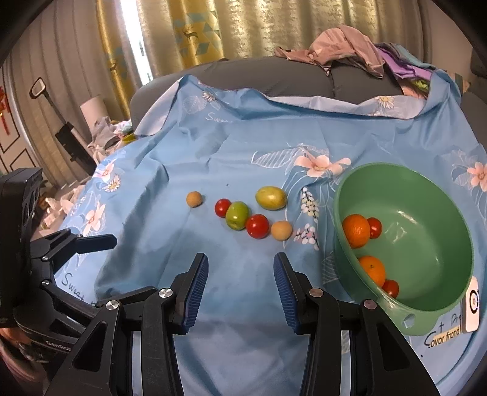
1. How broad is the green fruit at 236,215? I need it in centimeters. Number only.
3.0
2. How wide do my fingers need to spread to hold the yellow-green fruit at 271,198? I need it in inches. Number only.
1.8
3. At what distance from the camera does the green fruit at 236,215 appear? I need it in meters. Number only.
0.247
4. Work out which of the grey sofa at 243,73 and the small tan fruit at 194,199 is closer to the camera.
small tan fruit
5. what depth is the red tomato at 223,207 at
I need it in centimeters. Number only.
27.2
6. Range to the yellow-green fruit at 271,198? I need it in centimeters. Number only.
25.9
